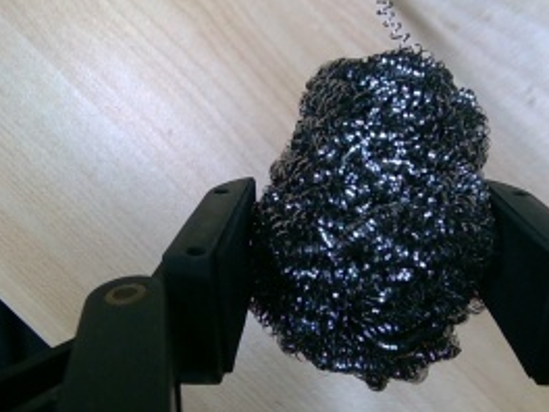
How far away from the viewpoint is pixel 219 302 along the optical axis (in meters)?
0.076

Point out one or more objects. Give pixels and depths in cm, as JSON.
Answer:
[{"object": "steel wool scourer", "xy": [377, 219], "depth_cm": 7.6}]

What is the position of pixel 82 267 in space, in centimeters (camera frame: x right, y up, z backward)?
(-8.1, -2.6, -20.2)

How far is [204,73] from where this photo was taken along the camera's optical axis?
7.27 inches

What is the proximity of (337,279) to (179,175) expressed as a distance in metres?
0.126

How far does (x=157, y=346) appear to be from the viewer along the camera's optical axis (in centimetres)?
6.1

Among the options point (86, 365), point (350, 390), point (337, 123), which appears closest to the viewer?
point (86, 365)

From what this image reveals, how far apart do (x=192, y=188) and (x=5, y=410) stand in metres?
0.129

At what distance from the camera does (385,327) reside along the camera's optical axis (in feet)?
0.251

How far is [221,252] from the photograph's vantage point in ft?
0.254

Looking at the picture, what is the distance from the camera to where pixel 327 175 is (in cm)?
8.0

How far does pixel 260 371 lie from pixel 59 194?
0.113m

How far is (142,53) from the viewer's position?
0.616 feet

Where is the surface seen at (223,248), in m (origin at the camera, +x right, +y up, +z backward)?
(-0.008, -0.007, -0.079)

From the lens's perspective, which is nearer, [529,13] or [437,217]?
[437,217]

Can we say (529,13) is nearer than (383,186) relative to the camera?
No

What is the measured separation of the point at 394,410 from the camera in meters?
0.190

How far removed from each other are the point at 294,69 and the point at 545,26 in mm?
99
